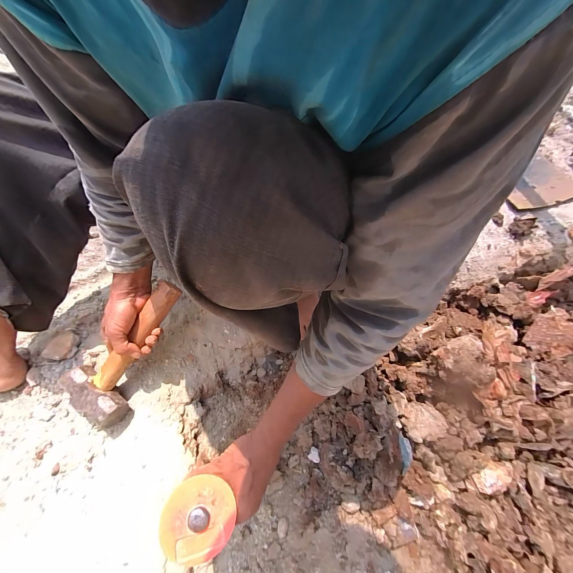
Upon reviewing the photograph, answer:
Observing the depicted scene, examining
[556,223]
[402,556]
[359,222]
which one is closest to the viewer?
[359,222]

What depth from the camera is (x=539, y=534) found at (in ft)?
1.381

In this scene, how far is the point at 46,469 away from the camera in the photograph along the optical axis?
15.35 inches

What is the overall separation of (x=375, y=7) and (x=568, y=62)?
84 millimetres

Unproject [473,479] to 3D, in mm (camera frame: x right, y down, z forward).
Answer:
(340, 351, 450)

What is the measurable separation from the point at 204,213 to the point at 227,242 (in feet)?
0.056

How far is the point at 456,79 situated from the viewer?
0.110 metres

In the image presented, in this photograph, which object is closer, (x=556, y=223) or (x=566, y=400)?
(x=566, y=400)

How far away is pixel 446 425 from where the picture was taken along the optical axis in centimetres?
45.0

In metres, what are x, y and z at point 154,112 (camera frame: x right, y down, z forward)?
(-0.134, -0.177, 0.251)

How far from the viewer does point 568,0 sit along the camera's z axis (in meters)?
0.093

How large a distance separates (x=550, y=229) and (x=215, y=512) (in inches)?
33.82

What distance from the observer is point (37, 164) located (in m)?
0.335

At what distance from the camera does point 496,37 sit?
99mm

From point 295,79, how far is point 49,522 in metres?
0.604

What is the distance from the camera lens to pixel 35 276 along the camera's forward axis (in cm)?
40.5

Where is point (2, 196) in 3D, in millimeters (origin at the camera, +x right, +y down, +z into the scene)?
(-391, -124, 341)

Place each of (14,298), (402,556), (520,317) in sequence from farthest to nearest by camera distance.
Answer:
(520,317) > (402,556) > (14,298)

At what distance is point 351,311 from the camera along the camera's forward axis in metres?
0.267

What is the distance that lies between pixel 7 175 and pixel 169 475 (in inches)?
19.08

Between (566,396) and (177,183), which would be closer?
(177,183)

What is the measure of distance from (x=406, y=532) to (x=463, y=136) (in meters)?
0.614
